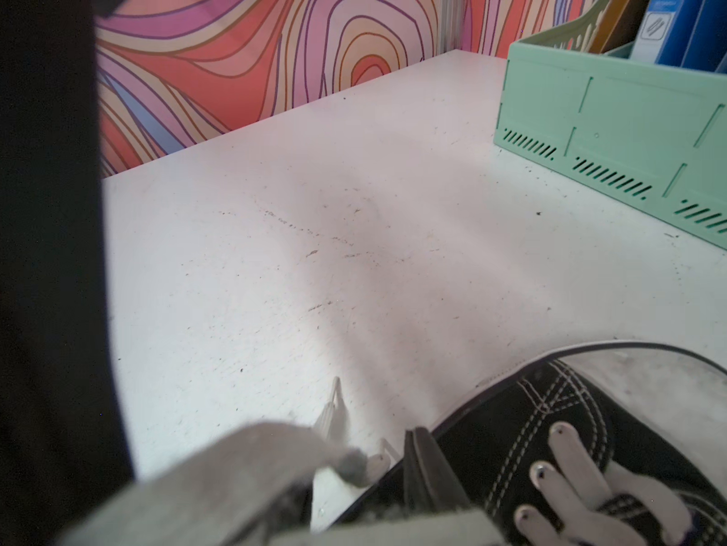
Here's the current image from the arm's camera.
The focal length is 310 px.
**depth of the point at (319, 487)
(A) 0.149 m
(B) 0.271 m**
A

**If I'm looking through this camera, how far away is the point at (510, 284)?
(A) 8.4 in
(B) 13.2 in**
A

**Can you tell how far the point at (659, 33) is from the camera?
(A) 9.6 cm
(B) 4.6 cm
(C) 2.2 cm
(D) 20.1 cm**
D

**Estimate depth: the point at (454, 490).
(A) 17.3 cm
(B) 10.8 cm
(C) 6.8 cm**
C

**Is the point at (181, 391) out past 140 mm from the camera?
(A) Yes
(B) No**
A

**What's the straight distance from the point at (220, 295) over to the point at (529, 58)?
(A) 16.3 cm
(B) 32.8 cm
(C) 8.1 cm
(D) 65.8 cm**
B

